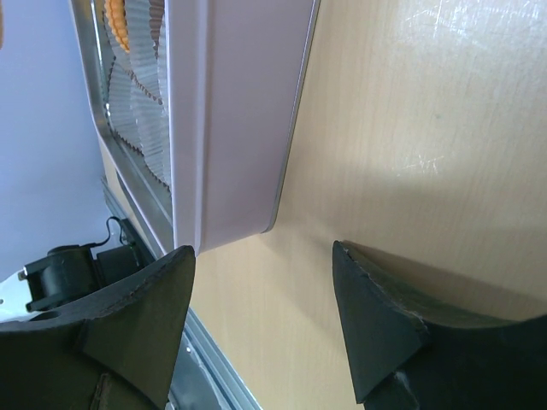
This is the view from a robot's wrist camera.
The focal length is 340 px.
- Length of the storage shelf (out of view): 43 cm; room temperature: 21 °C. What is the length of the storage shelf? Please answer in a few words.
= 43 cm
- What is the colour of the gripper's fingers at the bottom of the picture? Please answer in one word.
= Black
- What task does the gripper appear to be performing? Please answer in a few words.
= Reaching towards a container
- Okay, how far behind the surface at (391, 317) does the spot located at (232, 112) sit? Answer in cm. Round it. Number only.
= 6
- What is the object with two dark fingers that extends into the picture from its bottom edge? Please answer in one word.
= Gripper
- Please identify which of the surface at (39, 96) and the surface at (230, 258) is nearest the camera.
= surface at (230, 258)
